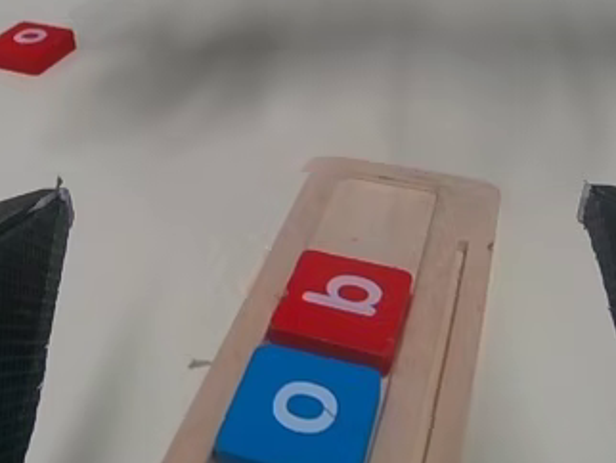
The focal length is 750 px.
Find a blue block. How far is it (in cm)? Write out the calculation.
Position in the image: (295, 433)
Opposite edges: (232, 405), (370, 442)
Size in the image = √((370 - 232)² + (442 - 405)²) = 143 px
True size ≈ 2.6 cm
Distance = focal length × true size / size in the image = 750 × 2.6 / 143 = 13.6 cm
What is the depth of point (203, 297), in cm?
20.7
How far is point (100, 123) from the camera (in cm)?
28.5
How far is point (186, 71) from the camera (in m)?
0.317
